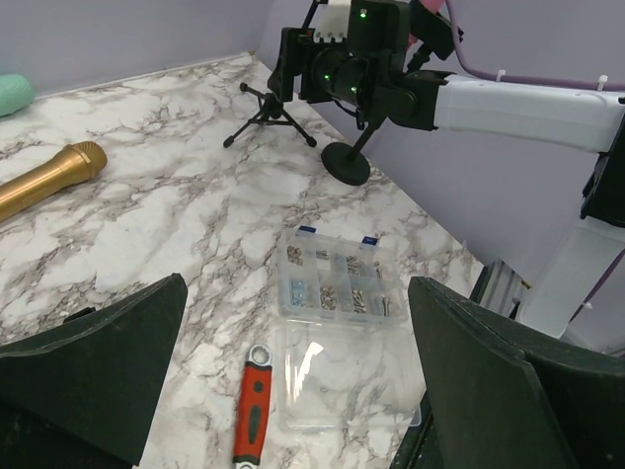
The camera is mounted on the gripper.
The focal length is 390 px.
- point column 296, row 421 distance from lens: 18.1 in
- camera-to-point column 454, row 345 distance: 4.0 in
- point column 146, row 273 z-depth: 19.1 in
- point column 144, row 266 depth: 19.3 in
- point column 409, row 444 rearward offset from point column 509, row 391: 17.1 in
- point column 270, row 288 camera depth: 21.7 in
